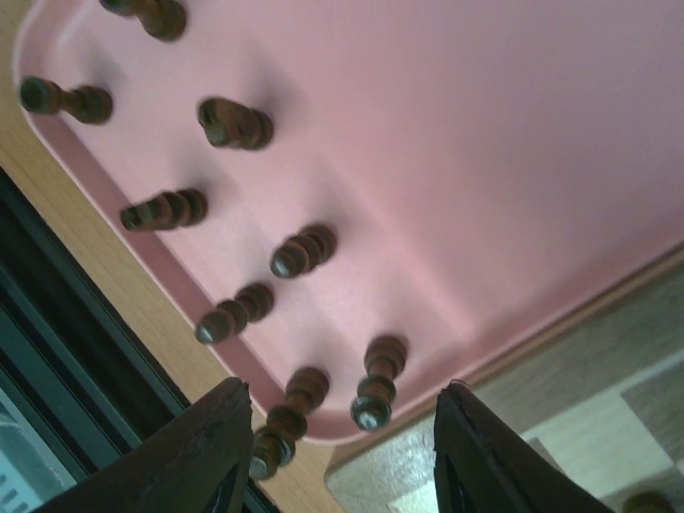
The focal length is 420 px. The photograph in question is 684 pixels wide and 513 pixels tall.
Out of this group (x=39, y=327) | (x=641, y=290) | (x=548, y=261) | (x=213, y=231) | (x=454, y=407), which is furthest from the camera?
(x=39, y=327)

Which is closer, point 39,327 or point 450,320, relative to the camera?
point 450,320

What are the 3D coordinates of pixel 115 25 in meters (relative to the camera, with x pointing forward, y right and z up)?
(0.172, -0.094, 0.096)

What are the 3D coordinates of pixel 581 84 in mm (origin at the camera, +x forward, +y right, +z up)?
(140, 81, 58)

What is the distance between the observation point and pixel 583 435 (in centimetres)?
14.1

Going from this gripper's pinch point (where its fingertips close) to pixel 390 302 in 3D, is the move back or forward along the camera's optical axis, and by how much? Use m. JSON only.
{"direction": "forward", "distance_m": 0.075}

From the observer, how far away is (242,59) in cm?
16.4

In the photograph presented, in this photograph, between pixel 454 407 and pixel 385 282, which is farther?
pixel 385 282

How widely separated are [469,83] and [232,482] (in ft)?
0.463

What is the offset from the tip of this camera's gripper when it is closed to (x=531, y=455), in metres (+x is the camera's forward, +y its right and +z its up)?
(-0.035, 0.027, 0.005)

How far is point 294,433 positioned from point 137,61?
16.2 cm

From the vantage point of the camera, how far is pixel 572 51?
139 mm

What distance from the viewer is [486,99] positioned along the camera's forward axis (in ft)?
0.483

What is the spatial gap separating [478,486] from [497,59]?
0.441 ft

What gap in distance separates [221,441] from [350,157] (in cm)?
11.6

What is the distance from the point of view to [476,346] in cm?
16.3

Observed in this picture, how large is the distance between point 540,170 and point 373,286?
2.96 inches

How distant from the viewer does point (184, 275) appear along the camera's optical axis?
0.187 meters

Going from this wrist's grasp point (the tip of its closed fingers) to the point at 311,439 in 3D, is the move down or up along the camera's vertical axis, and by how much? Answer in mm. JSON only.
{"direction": "down", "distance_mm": 44}

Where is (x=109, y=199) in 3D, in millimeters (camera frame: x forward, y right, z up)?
(182, -102, 25)

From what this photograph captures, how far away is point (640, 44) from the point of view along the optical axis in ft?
0.439

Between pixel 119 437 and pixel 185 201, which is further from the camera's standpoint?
pixel 119 437

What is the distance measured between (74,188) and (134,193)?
35 mm

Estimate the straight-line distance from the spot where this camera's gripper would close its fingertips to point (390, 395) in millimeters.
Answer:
48

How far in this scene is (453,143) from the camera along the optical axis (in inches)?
6.01

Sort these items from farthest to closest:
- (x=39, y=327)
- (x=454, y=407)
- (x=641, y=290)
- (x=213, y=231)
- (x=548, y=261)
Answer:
(x=39, y=327), (x=213, y=231), (x=548, y=261), (x=641, y=290), (x=454, y=407)

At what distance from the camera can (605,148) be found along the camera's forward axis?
142mm
